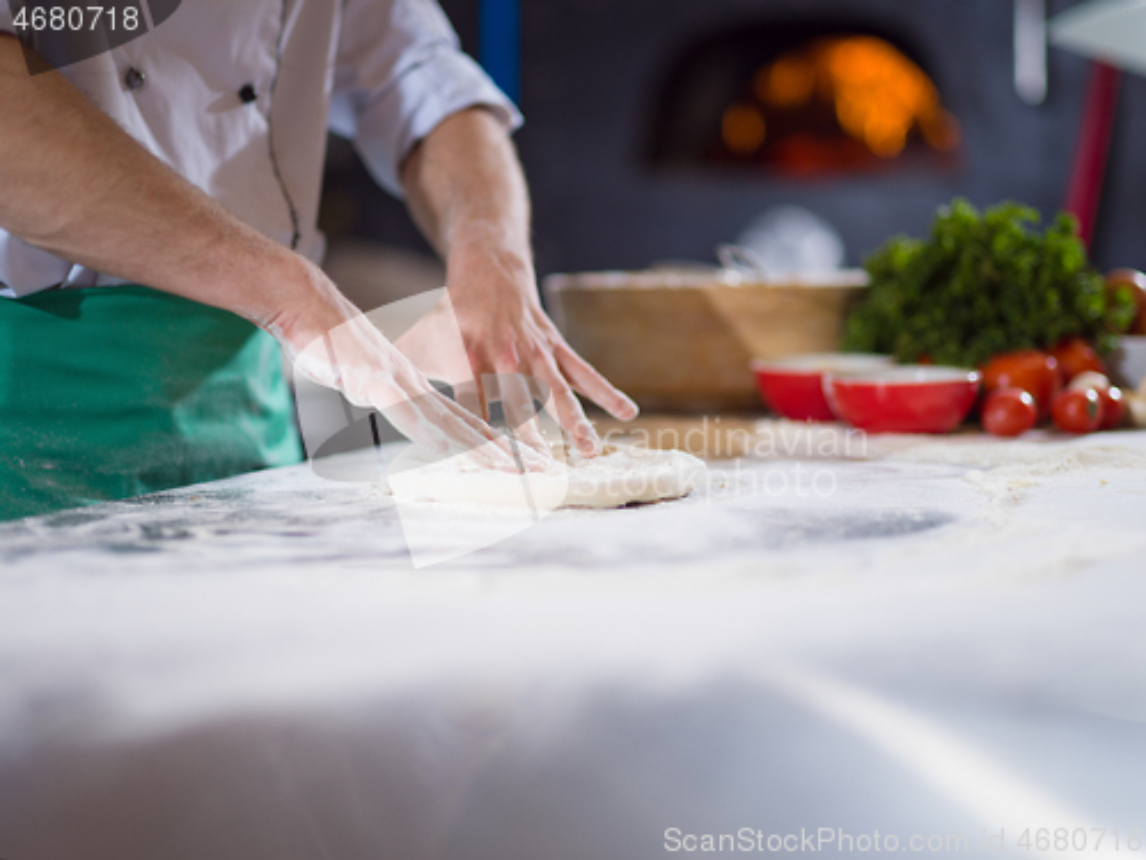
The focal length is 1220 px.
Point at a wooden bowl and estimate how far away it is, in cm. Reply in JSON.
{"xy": [697, 329], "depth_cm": 133.9}
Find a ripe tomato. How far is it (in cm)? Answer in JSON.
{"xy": [1025, 374], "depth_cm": 121.0}
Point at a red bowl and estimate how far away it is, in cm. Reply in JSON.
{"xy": [904, 397], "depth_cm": 113.2}
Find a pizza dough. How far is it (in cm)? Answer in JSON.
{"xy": [548, 487], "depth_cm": 86.3}
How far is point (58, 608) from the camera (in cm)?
70.0
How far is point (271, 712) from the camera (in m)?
0.669
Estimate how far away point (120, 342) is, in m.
1.008
